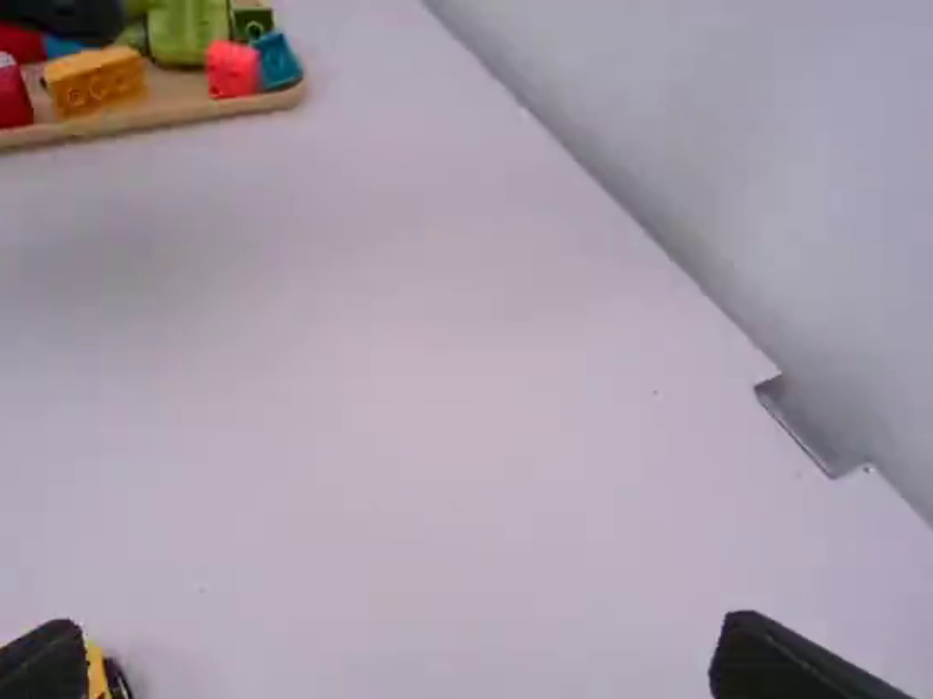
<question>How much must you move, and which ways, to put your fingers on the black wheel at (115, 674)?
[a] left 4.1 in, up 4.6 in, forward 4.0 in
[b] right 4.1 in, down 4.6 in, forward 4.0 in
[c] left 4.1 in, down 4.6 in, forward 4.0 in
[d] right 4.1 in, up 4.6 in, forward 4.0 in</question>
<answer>c</answer>
